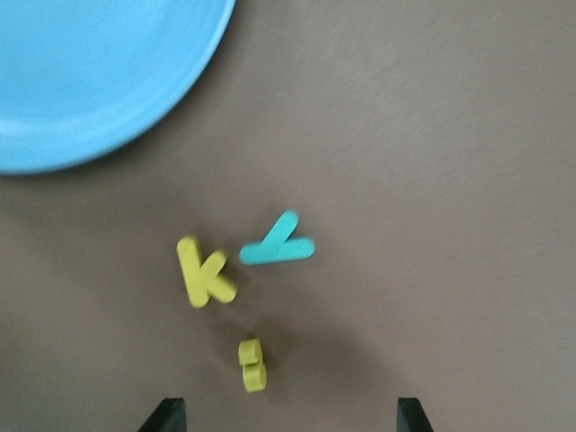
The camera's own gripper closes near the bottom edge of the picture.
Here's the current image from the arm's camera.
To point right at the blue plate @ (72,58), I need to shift 9.7 centimetres left and 14.2 centimetres up.
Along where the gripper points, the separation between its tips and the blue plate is 3.9 centimetres.
